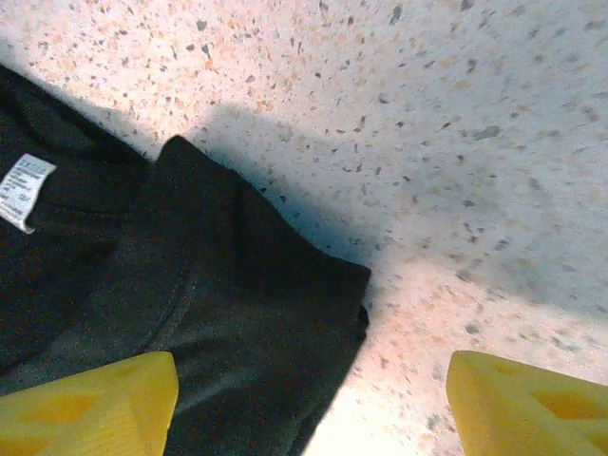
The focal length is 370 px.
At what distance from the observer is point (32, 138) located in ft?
0.510

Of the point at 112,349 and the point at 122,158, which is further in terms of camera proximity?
the point at 122,158

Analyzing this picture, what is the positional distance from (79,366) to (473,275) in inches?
5.45

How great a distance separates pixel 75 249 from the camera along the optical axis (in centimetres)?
14.7

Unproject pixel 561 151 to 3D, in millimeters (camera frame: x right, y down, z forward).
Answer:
(73, -23, 104)

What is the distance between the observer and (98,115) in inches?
6.24

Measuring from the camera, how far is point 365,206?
0.409 ft

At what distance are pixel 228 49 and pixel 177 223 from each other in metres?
0.067

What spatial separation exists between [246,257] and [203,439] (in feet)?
0.238

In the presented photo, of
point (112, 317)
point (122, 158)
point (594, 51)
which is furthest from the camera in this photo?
point (122, 158)

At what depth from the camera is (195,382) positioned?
0.415ft

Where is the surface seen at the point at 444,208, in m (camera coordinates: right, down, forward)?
(0.043, -0.007, 0.116)

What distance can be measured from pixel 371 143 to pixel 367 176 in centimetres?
1.1

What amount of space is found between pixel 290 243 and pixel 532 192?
0.074 m

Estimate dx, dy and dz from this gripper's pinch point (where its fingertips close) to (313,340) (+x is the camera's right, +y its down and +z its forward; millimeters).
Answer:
(1, 0, 24)

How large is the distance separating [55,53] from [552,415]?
0.213 meters

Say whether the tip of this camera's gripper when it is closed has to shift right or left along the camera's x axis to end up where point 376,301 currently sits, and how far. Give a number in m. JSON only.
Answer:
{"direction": "right", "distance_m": 0.023}

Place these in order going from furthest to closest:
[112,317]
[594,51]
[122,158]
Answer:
[122,158], [112,317], [594,51]

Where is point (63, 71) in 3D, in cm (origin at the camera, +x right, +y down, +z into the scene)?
(-10.7, -7.1, 16.3)

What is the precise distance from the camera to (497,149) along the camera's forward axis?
110 millimetres

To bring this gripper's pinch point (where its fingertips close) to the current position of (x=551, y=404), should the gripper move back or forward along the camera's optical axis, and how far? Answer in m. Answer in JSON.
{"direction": "back", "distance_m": 0.022}

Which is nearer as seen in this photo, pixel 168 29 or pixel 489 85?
pixel 489 85

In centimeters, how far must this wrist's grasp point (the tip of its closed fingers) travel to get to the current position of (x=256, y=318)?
2.9

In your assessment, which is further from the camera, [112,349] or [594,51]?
[112,349]

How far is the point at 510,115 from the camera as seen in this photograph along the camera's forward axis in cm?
10.7

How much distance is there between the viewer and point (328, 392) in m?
0.131

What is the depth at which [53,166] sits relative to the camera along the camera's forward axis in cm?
14.2
